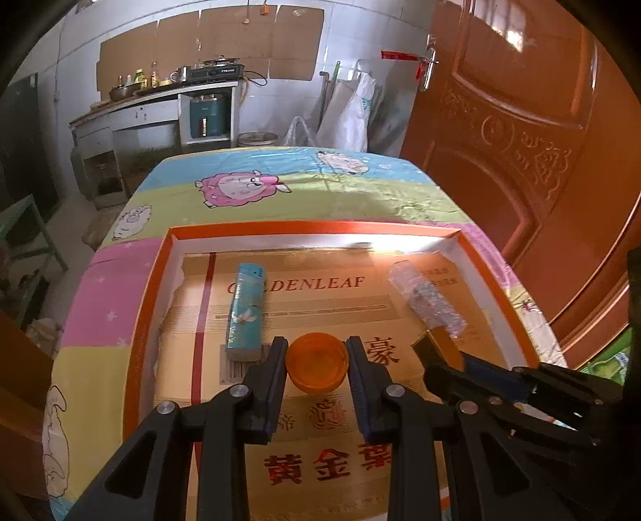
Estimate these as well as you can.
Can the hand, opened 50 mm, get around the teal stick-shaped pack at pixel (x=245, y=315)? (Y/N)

Y.

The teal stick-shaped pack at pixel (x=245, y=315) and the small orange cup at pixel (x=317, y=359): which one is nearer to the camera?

The small orange cup.

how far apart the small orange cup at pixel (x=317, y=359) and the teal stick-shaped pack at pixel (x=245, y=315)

6.3 cm or so.

